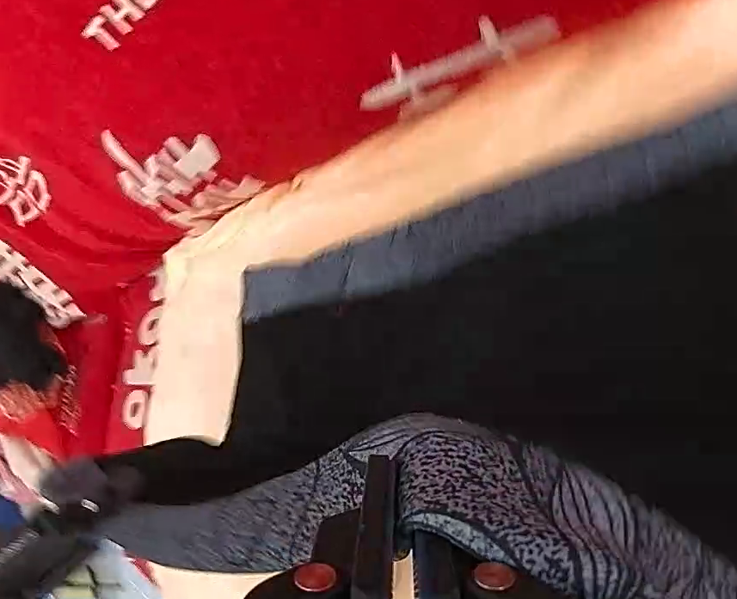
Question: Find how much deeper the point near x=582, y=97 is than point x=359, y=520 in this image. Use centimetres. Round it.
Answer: 20 cm.

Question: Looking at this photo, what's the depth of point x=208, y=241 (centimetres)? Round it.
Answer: 63 cm.

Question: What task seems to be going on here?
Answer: Handling a piece of patterned fabric

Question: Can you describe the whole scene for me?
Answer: A gripper with two reddish round fasteners is at the bottom edge, up against a grey fabric with a dark pattern. A large black area with a grey edge fills the right side, bordered by a pale, cream-to-orange band. Red fabric with white lettering and designs covers the upper left, and a jumble of dark and colourful items sits at the lower left.

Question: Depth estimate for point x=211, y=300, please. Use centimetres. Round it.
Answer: 61 cm.

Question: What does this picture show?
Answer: A black gripper reaches toward a grey and black patterned fabric lying by a large dark surface, with red cloth bearing white lettering and drawings behind it.

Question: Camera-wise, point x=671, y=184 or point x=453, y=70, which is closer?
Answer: Point x=671, y=184.

